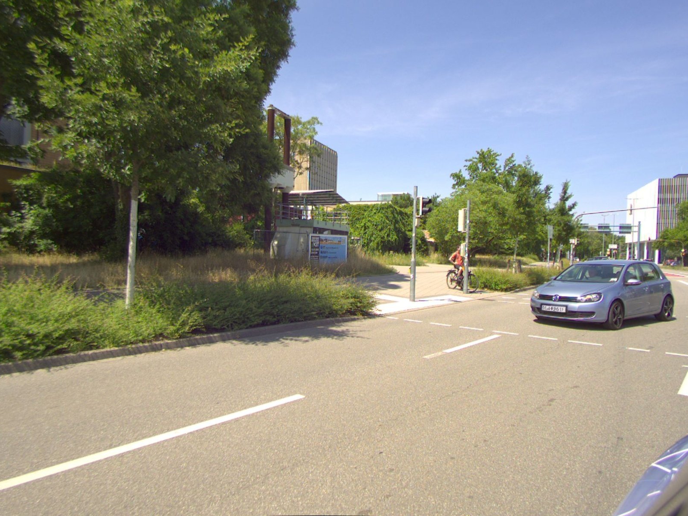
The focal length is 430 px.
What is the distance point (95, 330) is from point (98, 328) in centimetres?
9

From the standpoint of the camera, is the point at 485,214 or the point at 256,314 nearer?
the point at 256,314

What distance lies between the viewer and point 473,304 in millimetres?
13289

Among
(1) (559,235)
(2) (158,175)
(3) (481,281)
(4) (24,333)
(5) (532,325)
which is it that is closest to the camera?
(4) (24,333)

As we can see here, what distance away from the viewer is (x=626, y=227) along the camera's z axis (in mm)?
78489

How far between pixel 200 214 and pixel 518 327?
11456mm

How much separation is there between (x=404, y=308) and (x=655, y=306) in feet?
18.9

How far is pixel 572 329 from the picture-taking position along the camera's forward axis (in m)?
9.16

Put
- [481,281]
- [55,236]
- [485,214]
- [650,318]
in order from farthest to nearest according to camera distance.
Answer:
[485,214] > [55,236] > [481,281] > [650,318]

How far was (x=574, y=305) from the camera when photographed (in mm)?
9391

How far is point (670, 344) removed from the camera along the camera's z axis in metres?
7.64

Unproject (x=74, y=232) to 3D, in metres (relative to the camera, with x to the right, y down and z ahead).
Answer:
(-14.25, -1.26, 21.83)

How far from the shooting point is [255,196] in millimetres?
16986

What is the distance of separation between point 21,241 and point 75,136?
18578 mm

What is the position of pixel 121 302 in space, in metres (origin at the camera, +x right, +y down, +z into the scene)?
(-3.95, 0.76, 7.37)

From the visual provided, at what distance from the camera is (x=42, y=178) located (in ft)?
67.6

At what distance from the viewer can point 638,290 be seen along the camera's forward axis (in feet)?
32.4

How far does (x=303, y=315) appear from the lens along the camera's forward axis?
8.91 metres

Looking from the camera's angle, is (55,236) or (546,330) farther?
(55,236)

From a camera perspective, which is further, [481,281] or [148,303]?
[481,281]

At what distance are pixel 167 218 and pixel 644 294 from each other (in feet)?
69.3

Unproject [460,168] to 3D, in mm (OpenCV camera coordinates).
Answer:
(15910, -11809, 59138)

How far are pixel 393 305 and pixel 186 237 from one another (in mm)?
17024
